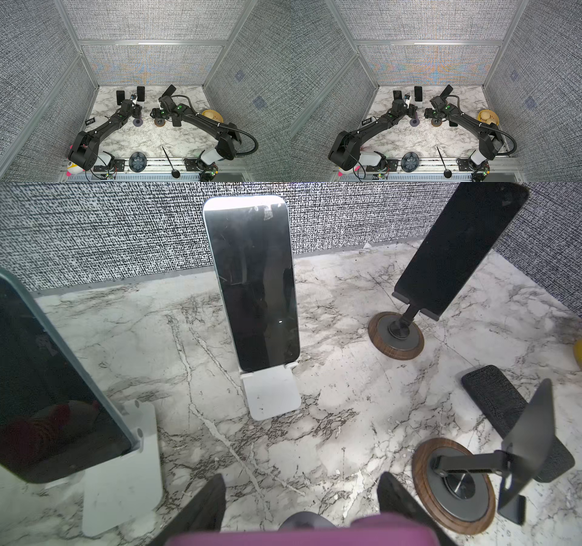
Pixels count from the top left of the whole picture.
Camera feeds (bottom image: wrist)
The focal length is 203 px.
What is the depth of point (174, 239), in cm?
35.8
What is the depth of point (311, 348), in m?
0.309
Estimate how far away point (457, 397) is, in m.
0.294
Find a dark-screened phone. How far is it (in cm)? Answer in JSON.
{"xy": [255, 286], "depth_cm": 18.9}
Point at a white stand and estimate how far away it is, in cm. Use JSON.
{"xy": [272, 393], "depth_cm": 26.1}
